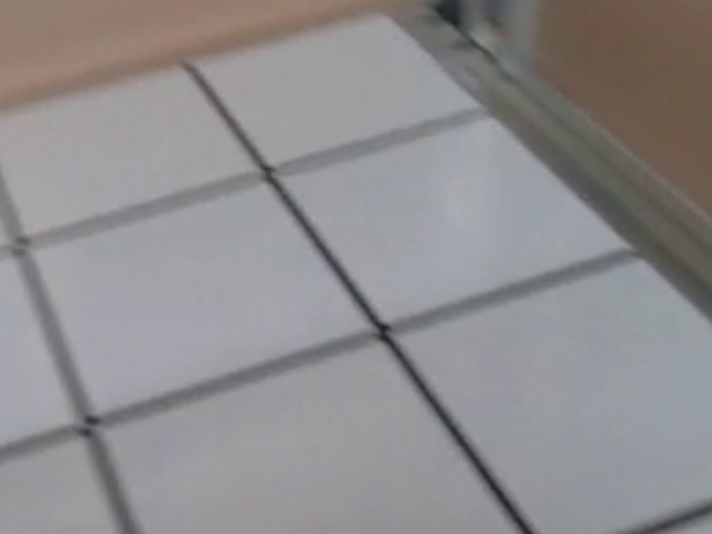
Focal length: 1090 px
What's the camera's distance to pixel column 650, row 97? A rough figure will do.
0.48 metres.

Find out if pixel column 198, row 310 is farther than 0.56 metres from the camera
No.

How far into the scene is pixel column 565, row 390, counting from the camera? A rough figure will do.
0.34 metres.

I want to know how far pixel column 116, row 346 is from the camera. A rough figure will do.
0.35 metres.

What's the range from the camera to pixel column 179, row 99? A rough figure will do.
0.47 metres.

